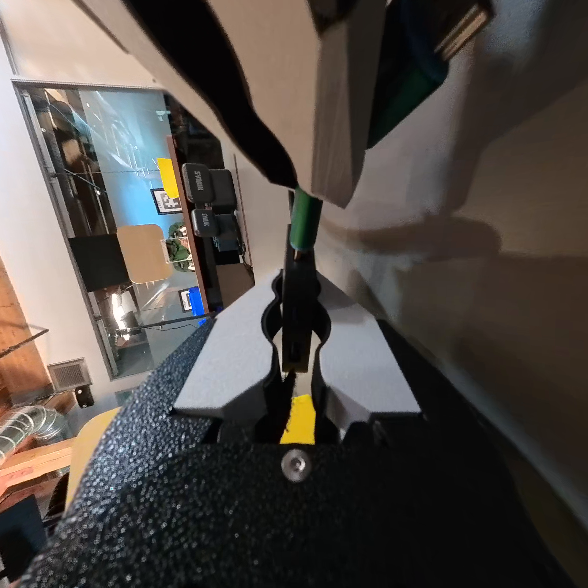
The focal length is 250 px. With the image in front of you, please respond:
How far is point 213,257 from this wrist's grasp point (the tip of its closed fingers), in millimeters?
1607

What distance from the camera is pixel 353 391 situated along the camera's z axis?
0.068 meters

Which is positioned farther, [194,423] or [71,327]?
[71,327]

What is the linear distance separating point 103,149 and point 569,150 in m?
4.323

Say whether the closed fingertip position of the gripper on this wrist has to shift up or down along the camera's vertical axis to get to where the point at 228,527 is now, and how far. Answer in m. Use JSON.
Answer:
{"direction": "down", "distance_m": 0.055}

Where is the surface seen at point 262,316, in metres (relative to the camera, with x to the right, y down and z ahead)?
(-0.012, 0.009, 0.095)

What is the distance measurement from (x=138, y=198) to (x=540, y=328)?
412.8 centimetres

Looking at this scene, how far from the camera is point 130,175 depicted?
3259mm

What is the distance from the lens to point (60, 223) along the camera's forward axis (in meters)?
3.031

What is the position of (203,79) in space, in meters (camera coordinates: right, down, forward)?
(-0.022, -0.053, 0.061)

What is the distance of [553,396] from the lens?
6.3 centimetres

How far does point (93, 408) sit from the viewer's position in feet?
11.486

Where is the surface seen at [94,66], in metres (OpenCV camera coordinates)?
(-2.360, -2.691, 2.923)

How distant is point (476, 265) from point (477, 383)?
39 millimetres

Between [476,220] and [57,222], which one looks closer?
[476,220]

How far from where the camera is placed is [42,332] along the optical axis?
10.013ft

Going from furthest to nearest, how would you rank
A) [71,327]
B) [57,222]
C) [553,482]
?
[71,327] > [57,222] > [553,482]

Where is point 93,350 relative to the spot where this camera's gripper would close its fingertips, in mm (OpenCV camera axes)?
(-2772, 801, 3259)

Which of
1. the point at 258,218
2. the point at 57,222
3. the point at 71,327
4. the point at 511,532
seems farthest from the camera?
the point at 71,327

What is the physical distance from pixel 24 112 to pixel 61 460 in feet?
12.203

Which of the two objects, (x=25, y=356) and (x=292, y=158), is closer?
(x=292, y=158)

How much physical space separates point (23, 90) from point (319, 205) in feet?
15.236

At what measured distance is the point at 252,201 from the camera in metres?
0.357

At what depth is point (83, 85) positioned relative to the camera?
2.870 m

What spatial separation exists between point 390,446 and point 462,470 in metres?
0.015

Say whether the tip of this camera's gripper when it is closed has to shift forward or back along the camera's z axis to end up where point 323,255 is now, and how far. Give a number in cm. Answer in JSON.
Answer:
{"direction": "forward", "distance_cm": 1.9}

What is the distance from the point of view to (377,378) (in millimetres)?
72
